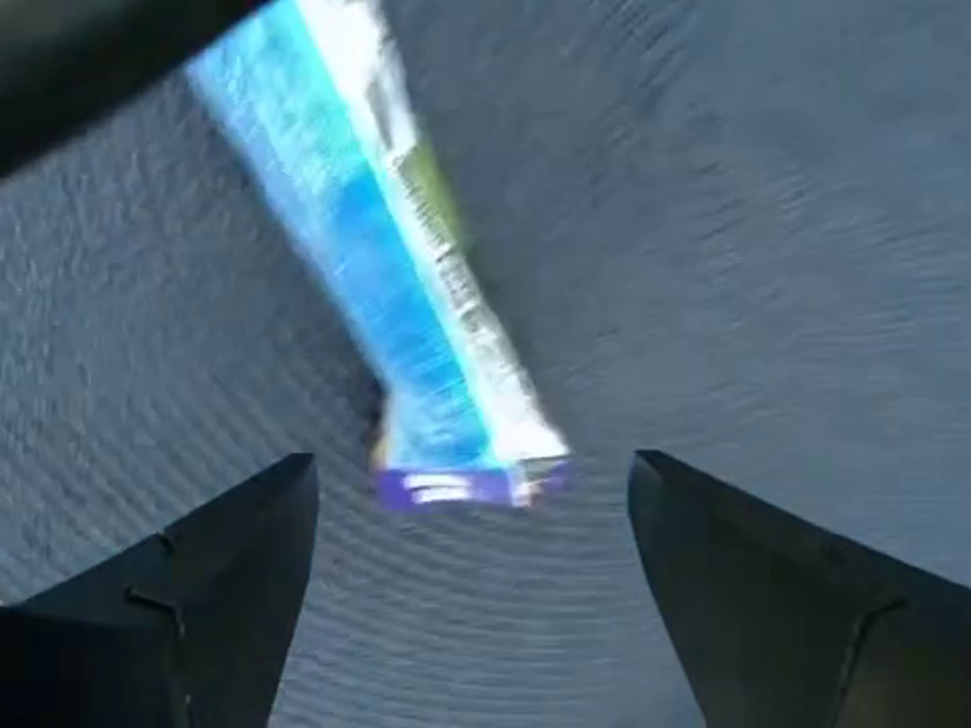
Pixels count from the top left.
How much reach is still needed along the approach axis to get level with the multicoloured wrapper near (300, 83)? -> 1.2 inches
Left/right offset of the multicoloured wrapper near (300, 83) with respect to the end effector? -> 1.2 inches left
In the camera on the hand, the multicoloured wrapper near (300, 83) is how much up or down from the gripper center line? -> 2.5 inches up
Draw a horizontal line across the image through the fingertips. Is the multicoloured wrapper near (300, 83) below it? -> no
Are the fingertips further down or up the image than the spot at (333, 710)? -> up
